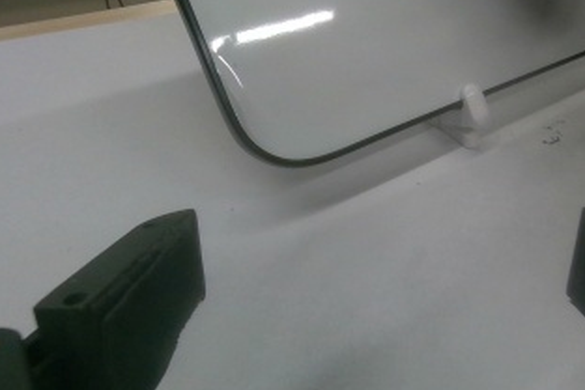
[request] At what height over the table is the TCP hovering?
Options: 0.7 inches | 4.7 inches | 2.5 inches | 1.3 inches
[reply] 2.5 inches
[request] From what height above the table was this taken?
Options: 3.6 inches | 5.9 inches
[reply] 5.9 inches
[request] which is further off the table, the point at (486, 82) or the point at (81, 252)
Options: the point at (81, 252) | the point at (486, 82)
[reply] the point at (486, 82)
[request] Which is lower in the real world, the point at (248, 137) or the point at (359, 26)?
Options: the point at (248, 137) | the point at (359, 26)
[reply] the point at (248, 137)
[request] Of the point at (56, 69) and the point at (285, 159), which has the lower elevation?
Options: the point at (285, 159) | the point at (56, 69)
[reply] the point at (56, 69)
